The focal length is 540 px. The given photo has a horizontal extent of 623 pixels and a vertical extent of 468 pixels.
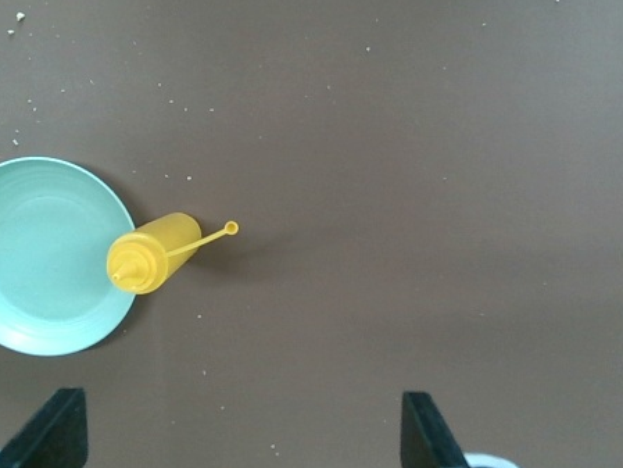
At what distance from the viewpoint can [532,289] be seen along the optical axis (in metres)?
0.555

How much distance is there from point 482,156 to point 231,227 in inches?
10.12

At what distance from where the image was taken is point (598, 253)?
21.69 inches

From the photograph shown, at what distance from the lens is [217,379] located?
1.844 ft

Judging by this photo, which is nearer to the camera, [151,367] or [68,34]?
[68,34]

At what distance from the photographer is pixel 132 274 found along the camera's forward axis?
1.285ft

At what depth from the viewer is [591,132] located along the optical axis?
0.532m

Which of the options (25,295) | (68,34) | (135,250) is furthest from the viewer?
(25,295)

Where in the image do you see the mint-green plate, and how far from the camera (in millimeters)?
(33, 257), 534 millimeters

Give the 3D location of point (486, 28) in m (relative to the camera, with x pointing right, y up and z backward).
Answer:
(0.168, 0.198, -0.514)

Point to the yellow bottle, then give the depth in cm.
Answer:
[154,257], 38.9 cm

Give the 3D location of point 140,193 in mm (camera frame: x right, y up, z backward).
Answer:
(-172, 40, -530)

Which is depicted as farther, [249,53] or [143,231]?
[249,53]

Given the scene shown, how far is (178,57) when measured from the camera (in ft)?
1.674

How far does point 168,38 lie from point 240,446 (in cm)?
42.5

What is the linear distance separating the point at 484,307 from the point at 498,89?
0.217 metres

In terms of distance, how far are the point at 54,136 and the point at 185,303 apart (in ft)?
0.697

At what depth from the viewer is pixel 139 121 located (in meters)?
0.519

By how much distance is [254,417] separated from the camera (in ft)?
1.869
